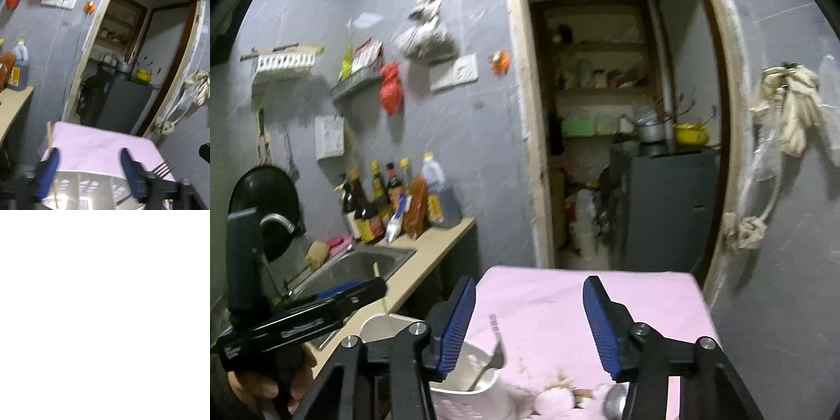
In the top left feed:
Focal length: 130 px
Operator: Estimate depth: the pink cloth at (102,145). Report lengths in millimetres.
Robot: 416 mm
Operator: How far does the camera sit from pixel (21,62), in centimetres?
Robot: 46.6 cm
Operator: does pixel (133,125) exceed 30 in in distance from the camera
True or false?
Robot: true
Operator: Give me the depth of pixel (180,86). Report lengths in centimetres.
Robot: 86.4 cm
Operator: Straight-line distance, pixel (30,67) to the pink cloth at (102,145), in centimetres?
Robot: 53.0 cm
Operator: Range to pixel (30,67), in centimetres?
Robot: 56.3 cm
